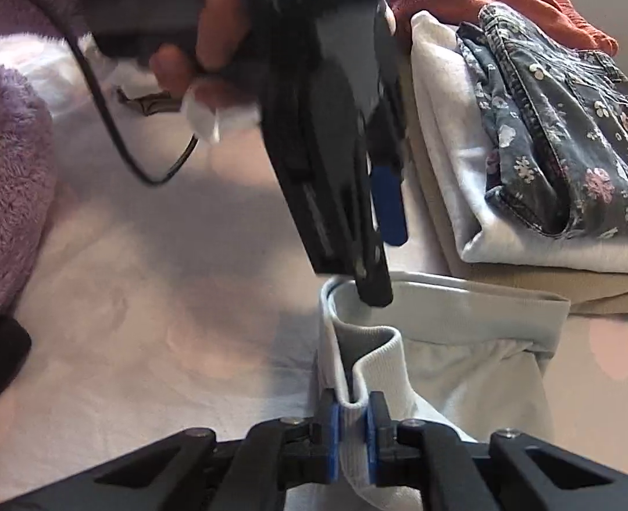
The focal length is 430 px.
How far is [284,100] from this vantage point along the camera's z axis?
14.6 cm

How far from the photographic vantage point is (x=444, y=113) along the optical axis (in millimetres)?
332

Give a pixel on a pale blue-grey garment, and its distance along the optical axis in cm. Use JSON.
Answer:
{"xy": [456, 348], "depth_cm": 26.9}

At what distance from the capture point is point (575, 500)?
2.10 inches

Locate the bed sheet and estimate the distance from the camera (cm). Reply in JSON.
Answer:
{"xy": [159, 313], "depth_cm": 26.8}

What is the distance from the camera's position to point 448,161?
0.323 metres

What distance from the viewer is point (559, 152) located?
24.8 centimetres

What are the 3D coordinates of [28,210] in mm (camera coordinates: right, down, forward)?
(-195, -35, 251)

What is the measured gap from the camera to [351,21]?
0.148 meters

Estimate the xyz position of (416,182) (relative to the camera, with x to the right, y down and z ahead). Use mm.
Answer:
(89, -65, 376)

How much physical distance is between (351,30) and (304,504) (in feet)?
0.773

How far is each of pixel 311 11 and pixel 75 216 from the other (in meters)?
0.247

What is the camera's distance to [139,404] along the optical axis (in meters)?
0.234

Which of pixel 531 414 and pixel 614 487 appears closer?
pixel 614 487

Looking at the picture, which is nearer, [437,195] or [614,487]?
[614,487]

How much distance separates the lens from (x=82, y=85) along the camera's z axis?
0.380m

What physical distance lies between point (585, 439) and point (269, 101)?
31.7cm

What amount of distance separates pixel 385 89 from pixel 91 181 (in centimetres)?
24.0

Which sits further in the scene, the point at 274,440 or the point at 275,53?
the point at 275,53
